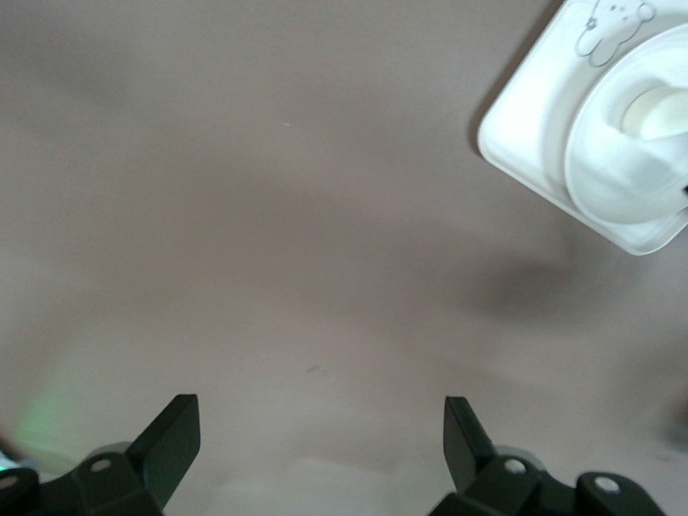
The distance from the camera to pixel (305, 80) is 368mm.
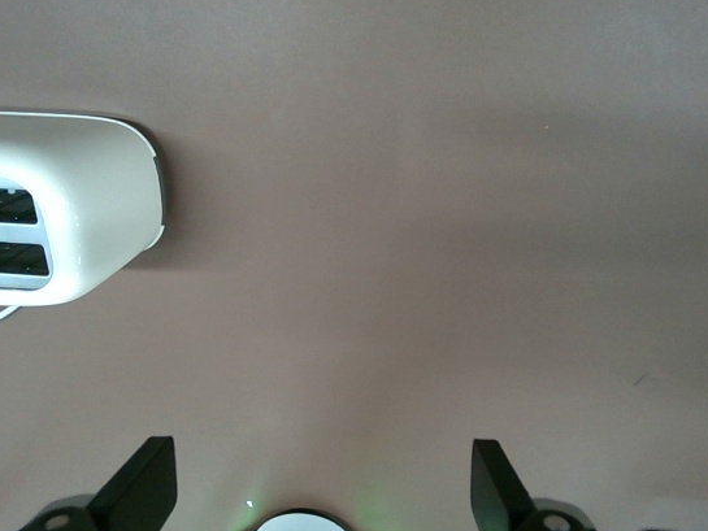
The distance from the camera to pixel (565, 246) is 516mm.
